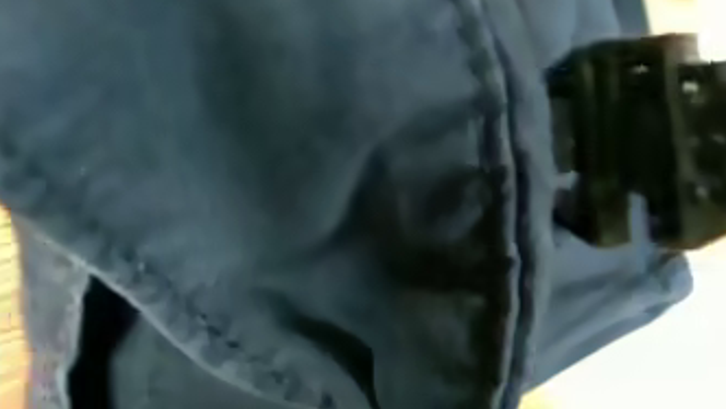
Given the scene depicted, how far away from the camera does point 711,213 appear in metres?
0.211

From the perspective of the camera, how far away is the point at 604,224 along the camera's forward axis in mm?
221

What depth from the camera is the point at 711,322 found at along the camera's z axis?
1.205 feet

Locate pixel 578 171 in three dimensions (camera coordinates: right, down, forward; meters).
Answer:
(0.070, -0.011, 0.224)

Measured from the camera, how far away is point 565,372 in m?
0.336

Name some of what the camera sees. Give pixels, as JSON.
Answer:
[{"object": "fabric", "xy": [280, 82]}]

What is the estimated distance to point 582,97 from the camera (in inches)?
8.60

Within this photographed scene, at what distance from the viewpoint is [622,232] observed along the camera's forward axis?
0.222 metres

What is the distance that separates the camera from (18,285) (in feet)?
0.833

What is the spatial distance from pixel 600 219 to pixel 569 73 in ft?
0.160

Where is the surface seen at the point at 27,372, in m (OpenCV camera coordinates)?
(-0.113, 0.057, 0.257)

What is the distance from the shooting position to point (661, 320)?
0.355 meters
